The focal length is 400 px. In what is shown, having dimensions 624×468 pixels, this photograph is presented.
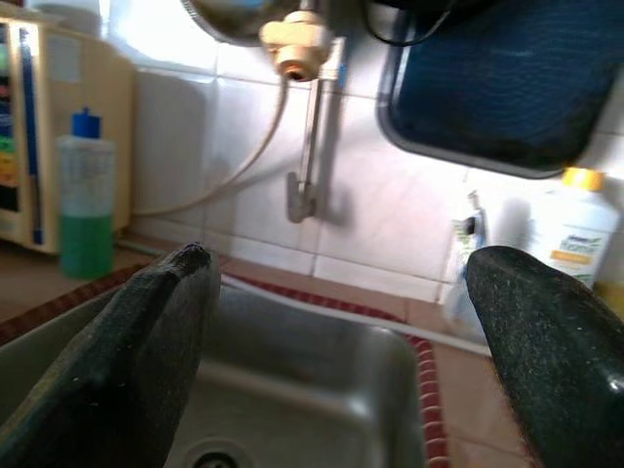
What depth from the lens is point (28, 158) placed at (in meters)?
0.462

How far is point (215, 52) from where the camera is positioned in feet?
1.890

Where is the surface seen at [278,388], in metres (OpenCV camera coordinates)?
(-0.046, 0.227, 0.552)

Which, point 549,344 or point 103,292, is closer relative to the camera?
point 549,344

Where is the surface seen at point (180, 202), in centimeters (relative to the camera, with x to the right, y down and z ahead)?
(-21.1, -4.4, 63.4)

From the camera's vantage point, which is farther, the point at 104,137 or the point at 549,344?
the point at 104,137

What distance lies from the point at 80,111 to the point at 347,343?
1.484 feet

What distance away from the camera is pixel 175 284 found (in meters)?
0.074

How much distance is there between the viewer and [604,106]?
43.8 centimetres

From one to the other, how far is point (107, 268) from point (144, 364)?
503mm

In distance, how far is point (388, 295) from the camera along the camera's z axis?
0.582 m

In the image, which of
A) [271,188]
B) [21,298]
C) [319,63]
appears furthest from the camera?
[271,188]

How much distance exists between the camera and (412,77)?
0.478 metres

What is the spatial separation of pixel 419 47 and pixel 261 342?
0.437 m

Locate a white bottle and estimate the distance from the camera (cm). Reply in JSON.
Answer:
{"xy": [570, 244], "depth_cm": 45.0}

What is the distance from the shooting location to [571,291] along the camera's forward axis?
0.234 ft

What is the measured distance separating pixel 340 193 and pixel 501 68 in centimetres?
25.7

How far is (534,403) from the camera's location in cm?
7.5
